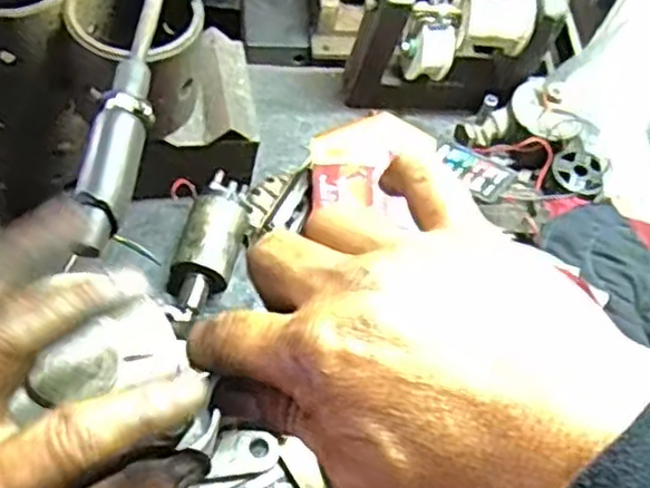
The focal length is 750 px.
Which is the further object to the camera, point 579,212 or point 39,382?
point 579,212

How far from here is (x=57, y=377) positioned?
262 mm

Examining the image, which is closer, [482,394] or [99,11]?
[482,394]

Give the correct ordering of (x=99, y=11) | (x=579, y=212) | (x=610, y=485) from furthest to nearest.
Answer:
(x=579, y=212)
(x=99, y=11)
(x=610, y=485)

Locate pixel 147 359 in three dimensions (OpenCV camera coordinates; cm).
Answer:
(-6.7, 4.4, 27.7)

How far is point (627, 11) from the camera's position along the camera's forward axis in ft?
3.111

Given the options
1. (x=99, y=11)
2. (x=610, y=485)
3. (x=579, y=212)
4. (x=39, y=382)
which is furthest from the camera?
(x=579, y=212)

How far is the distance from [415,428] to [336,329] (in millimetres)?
36

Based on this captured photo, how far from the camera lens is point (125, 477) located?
26.2cm

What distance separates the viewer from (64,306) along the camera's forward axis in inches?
9.03

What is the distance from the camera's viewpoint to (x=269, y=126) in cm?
77.4

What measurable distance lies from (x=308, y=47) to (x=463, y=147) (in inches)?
15.69

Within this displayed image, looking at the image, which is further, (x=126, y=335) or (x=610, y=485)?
(x=126, y=335)

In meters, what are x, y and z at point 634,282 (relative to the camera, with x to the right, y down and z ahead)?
(0.264, 0.037, 0.707)

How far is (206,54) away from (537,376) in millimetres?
523

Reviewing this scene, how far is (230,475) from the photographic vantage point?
45.4cm

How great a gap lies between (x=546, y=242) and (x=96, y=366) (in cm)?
52.9

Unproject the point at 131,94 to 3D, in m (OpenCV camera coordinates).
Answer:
(-0.114, -0.087, 0.438)

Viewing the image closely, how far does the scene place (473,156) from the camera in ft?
2.416

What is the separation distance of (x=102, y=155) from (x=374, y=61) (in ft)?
1.258

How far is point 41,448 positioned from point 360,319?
104 mm

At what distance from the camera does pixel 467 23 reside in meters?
0.710

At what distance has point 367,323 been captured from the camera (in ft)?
0.731
